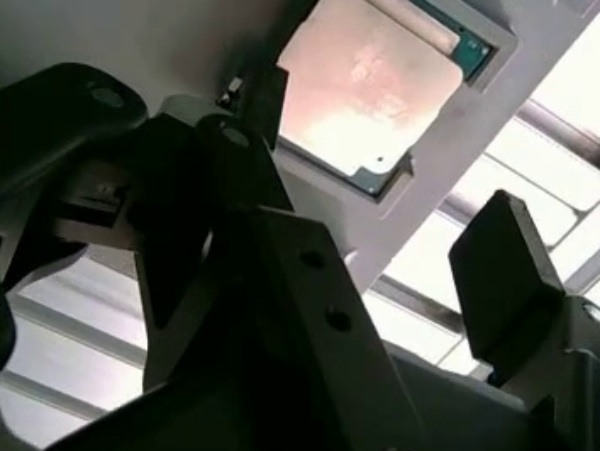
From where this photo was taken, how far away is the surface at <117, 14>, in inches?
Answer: Roughly 7 inches from the viewpoint.
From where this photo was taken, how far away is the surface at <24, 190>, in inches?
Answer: Roughly 3 inches from the viewpoint.
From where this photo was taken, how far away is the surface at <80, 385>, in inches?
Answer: Roughly 11 inches from the viewpoint.
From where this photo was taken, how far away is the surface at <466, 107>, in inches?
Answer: Roughly 7 inches from the viewpoint.
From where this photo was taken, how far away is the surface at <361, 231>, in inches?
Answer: Roughly 9 inches from the viewpoint.
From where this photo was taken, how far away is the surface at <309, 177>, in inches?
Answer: Roughly 8 inches from the viewpoint.
